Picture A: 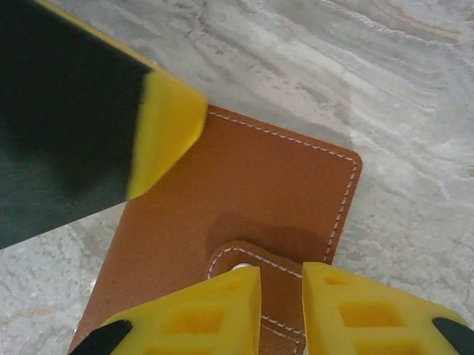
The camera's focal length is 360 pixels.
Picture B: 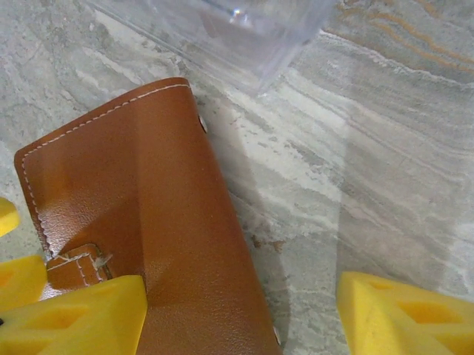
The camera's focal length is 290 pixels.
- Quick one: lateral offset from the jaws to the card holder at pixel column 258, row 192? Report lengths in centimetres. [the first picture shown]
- 0.8 cm left
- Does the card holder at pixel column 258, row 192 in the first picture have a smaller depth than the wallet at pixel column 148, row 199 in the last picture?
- No
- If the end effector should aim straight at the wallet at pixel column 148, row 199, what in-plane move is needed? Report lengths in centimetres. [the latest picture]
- 2.9 cm left; 2.7 cm up
